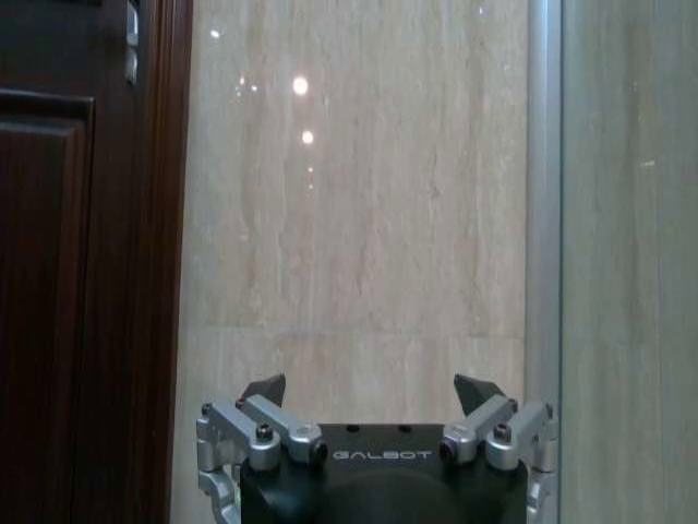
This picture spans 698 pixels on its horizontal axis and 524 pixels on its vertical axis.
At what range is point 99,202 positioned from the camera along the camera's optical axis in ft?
1.87

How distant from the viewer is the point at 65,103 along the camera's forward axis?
0.57 m

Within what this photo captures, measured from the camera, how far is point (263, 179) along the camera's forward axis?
498 mm

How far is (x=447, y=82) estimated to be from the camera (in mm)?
527

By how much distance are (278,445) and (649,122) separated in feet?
2.26

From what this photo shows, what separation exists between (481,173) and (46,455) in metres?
0.75

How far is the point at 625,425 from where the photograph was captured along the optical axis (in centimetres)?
52.8

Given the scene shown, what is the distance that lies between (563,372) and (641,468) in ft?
0.56

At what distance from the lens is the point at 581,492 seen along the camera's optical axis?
1.700ft

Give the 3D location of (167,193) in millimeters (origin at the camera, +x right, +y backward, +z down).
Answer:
(-247, -467, -72)

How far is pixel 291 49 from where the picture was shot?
0.51 meters

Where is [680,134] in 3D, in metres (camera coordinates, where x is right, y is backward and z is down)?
(0.512, -0.559, -0.154)

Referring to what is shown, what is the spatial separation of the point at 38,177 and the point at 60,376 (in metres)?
0.24

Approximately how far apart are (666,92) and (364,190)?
1.629 feet

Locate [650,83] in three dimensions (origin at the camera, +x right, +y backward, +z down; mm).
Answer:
(468, -561, -216)

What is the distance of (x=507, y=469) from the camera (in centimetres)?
12.8

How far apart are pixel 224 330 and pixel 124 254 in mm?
225

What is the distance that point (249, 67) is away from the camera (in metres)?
0.50
